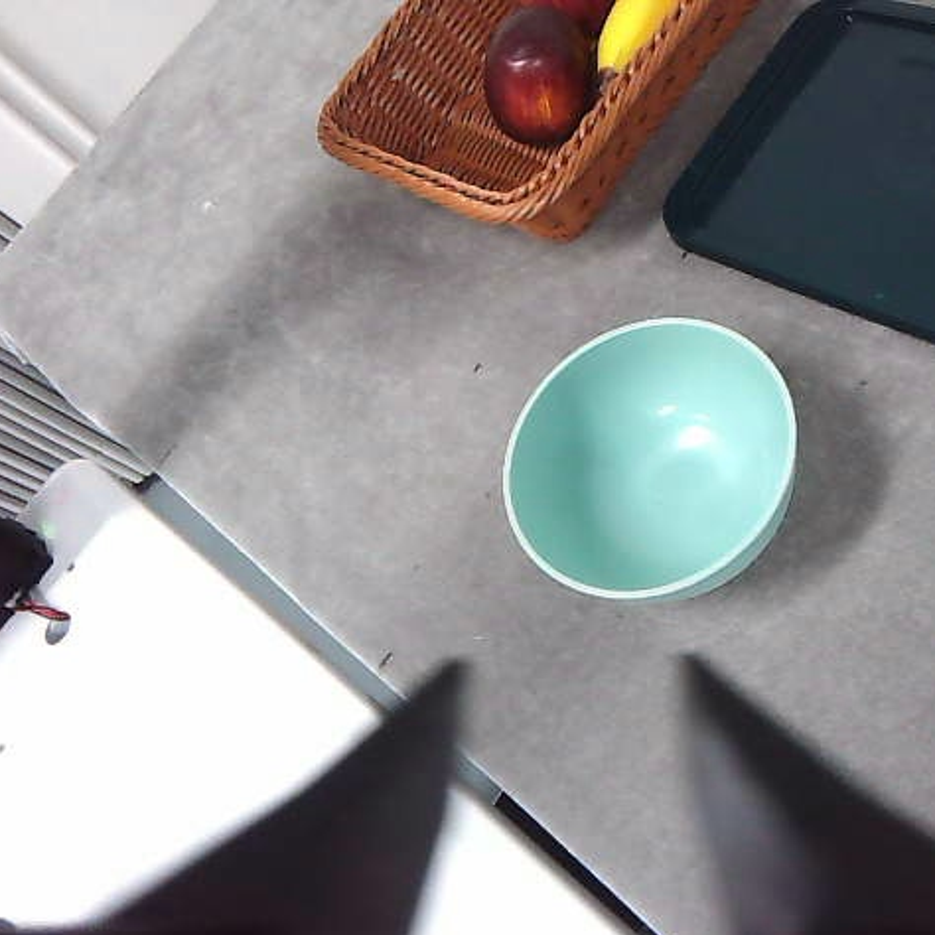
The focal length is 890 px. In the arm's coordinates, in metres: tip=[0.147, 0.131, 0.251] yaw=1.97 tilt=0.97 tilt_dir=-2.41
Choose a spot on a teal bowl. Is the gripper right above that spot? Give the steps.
Teal bowl: pixel (651, 454)
Where the gripper would land: (856, 865)
Gap right in the image ≈ -0.059 m
Gap up in the image ≈ 0.167 m
Image right, in the arm's axes = (cos(yaw), sin(yaw)) = (cos(1.97), sin(1.97)) = (-0.389, 0.921)
Image up, in the arm's axes = (-sin(yaw), cos(yaw)) = (-0.921, -0.389)
Move = gap right · image right + gap up · image up = -0.059 · (-0.389, 0.921) + 0.167 · (-0.921, -0.389) = (-0.131, -0.119) m
Target = tip + move = (0.147, 0.131) + (-0.131, -0.119) = (0.016, 0.012) m
Distance to move = √((-0.131)² + (-0.119)²) = 0.177 m
Lined up (within 0.02 m)? 0.177 ≥ 0.02, so no
